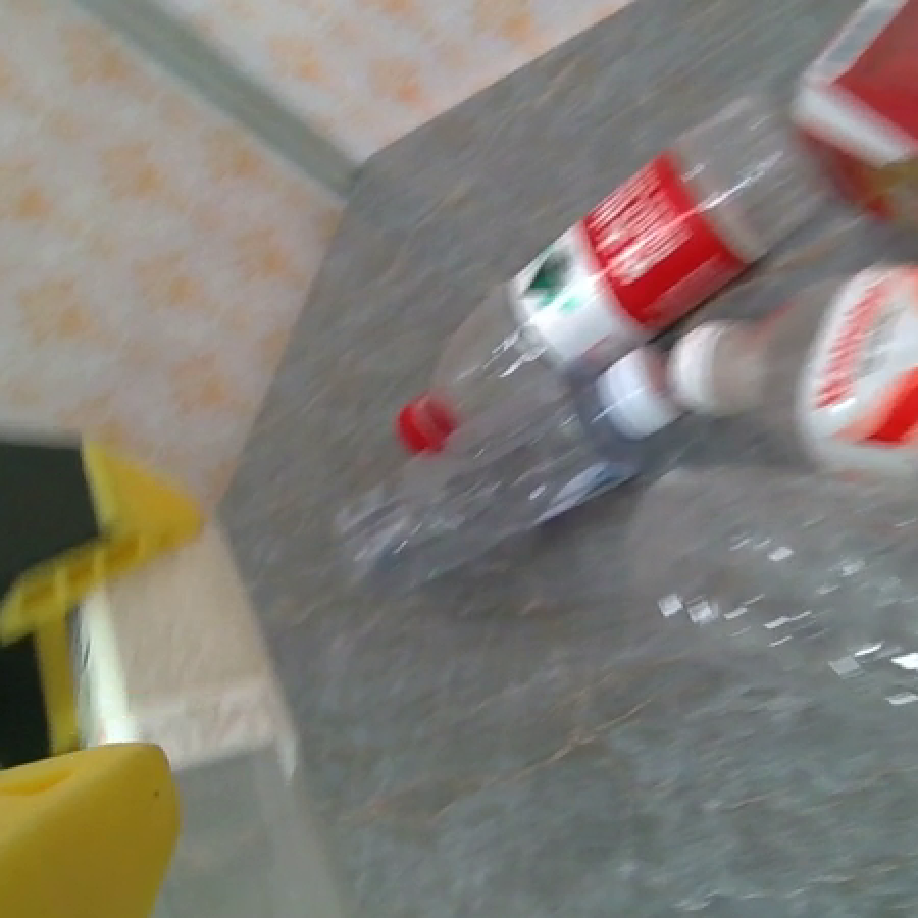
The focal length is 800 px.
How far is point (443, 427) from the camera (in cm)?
38.7
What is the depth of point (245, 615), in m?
0.24
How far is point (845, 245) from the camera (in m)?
0.32
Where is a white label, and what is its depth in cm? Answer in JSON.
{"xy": [904, 341], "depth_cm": 21.0}
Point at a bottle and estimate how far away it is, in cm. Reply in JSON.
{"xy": [729, 192], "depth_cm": 30.2}
